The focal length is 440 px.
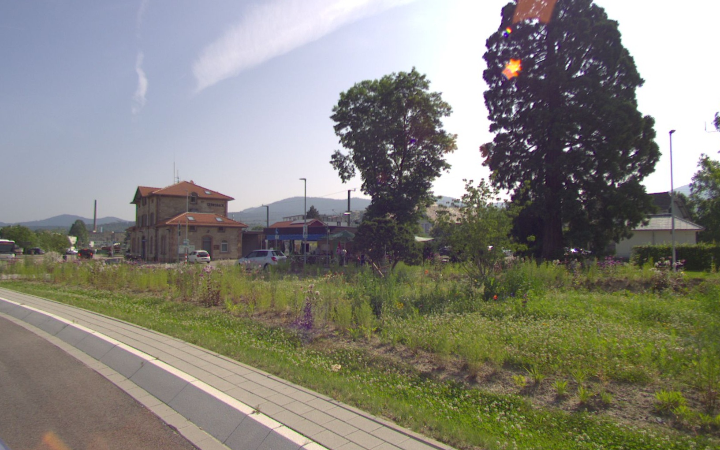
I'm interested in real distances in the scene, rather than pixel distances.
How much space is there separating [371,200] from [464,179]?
23.5 m

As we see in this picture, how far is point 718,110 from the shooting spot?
955 cm

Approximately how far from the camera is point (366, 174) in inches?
1429

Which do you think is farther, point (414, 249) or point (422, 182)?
point (422, 182)

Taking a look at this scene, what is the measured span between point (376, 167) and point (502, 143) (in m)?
11.2

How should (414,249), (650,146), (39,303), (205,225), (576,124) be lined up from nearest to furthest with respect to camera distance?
(39,303) < (414,249) < (576,124) < (650,146) < (205,225)

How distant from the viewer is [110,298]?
11.1 m

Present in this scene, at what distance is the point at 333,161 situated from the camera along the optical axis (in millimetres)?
41296

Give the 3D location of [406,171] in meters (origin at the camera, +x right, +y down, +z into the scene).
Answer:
(3.71, -4.26, 35.89)

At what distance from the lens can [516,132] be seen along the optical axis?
139 feet

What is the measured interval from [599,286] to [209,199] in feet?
178

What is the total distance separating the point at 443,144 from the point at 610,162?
40.4 ft

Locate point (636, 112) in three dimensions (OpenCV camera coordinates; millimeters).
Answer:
(19411, -7743, 32093)

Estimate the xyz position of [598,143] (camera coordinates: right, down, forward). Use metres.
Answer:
(17.46, -5.80, 33.27)

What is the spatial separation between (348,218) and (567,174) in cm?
3760

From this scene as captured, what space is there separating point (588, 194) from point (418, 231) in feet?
52.1

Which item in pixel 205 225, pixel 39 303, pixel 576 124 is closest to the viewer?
pixel 39 303

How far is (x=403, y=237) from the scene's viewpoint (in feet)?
49.2

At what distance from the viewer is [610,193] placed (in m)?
33.8

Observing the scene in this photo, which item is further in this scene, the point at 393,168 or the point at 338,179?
the point at 338,179

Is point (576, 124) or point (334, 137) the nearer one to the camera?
point (576, 124)

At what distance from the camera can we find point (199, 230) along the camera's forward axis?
53.3 m

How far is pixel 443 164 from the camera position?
37153mm
